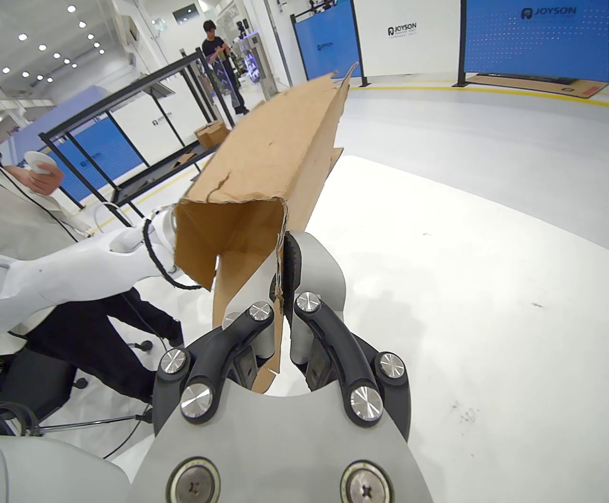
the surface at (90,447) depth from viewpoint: 98.4 cm
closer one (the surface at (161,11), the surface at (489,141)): The surface at (489,141)
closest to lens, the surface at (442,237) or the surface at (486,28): The surface at (442,237)
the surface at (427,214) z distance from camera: 41.6 cm
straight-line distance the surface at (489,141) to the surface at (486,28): 121.6 cm
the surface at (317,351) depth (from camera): 8.3 cm
